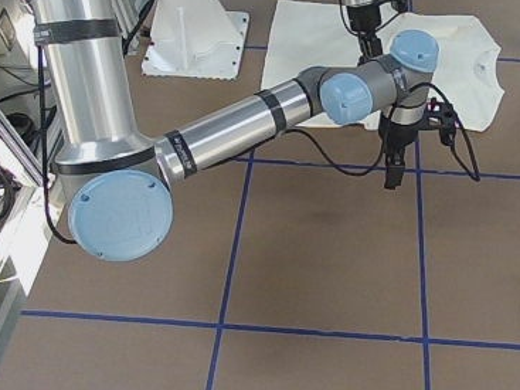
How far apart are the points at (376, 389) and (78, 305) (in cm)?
60.3
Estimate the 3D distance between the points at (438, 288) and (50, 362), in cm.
75.9
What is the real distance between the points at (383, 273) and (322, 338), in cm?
18.6
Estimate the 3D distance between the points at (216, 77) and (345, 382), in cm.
84.7
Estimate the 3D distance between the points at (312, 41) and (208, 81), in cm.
31.9
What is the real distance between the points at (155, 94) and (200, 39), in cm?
19.1
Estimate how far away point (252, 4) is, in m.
1.585
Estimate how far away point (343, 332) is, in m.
1.008
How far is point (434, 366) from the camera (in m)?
0.976
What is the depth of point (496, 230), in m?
1.146
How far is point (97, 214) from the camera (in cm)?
60.0
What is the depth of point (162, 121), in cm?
130.5
